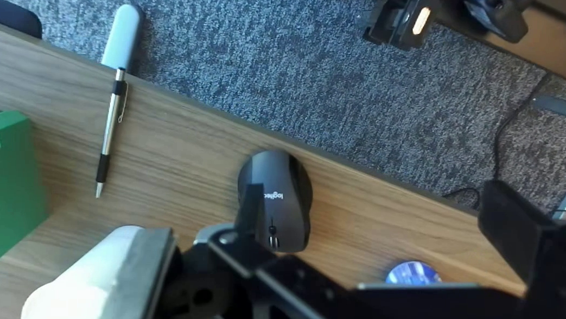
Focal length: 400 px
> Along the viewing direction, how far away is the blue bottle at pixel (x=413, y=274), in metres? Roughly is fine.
About 0.37 m.
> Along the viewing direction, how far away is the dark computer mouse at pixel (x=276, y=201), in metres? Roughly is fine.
About 0.34 m.
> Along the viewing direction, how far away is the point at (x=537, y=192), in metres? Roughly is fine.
About 1.15 m.
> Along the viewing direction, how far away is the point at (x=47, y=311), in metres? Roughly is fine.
About 0.33 m.
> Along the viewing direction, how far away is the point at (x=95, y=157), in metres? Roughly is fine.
About 0.38 m.
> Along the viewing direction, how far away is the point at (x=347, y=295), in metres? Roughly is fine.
About 0.08 m.
